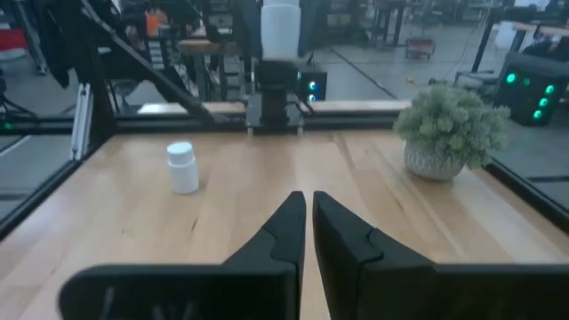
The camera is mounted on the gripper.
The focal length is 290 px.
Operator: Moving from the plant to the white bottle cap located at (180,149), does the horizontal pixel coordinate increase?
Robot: no
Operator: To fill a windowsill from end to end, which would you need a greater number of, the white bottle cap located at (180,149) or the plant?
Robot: the white bottle cap
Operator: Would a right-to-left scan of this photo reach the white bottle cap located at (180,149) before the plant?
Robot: no
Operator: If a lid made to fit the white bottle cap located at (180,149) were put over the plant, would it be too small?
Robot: yes
